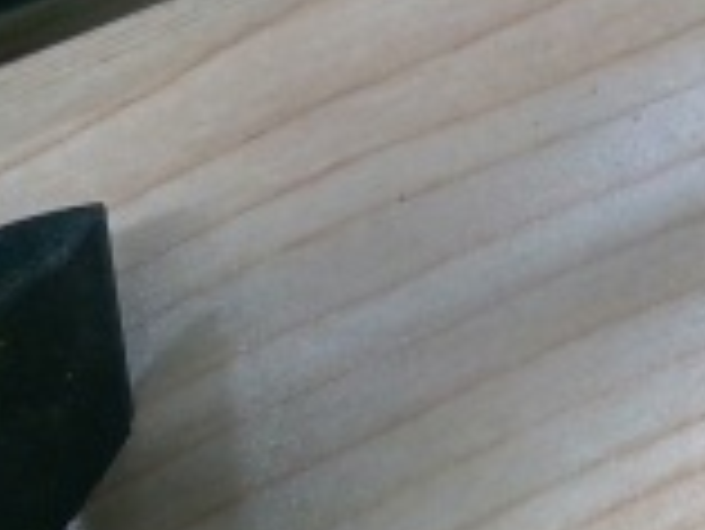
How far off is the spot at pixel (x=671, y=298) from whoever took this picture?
Roughly 9.7 cm from the viewpoint.
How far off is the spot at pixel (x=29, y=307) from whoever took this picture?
Roughly 7.7 cm from the viewpoint.
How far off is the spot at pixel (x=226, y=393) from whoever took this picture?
Roughly 9.9 cm from the viewpoint.
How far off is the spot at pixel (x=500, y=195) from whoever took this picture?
Roughly 10.3 cm from the viewpoint.
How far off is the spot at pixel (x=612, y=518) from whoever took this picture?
Roughly 9.0 cm from the viewpoint.
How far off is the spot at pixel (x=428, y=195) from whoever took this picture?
Roughly 10.4 cm from the viewpoint.
